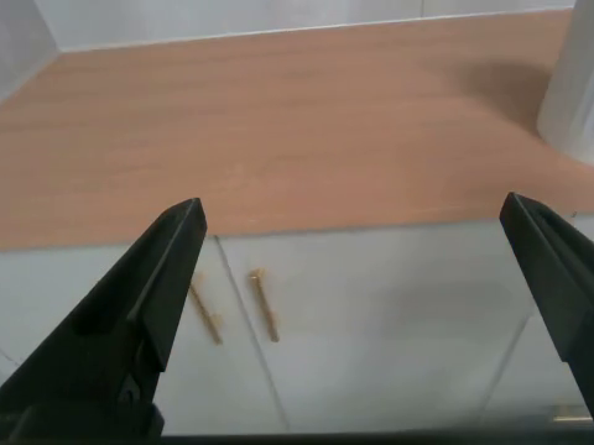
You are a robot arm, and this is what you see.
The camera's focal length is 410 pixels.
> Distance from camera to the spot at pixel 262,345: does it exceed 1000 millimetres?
no
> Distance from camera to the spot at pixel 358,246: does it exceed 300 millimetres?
yes
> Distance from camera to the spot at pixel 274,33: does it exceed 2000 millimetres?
no
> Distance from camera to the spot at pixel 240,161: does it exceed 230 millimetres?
yes
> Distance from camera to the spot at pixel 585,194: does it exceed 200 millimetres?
yes
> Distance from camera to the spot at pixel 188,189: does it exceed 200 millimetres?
yes
